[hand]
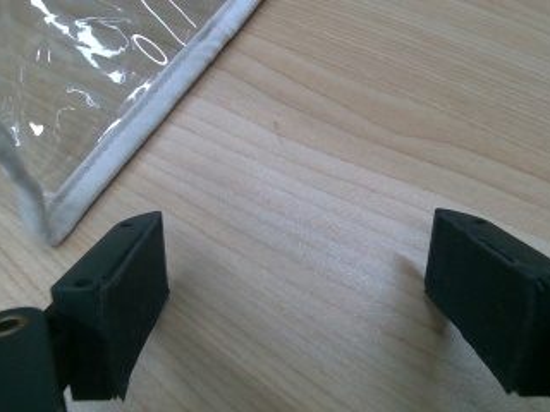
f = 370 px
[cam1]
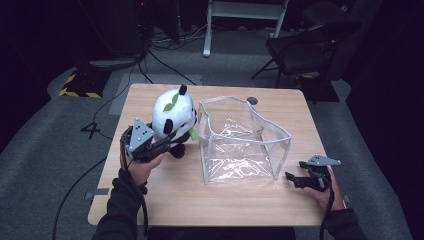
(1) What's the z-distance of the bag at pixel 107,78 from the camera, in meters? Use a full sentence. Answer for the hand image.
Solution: The bag at pixel 107,78 is at a depth of 0.145 m.
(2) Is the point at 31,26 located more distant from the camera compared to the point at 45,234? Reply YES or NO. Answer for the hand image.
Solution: YES.
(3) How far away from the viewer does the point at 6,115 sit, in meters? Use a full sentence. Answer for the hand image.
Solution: The point at 6,115 has a depth from the camera of 0.135 m.
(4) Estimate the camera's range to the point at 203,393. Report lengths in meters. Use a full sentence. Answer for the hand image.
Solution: The camera is separated from the point at 203,393 by 0.095 m.
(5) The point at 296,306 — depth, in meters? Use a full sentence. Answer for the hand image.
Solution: The point at 296,306 appears at a camera distance of 0.106 m.
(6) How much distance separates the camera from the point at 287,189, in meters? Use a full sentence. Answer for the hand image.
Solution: The point at 287,189 appears at a camera distance of 0.124 m.
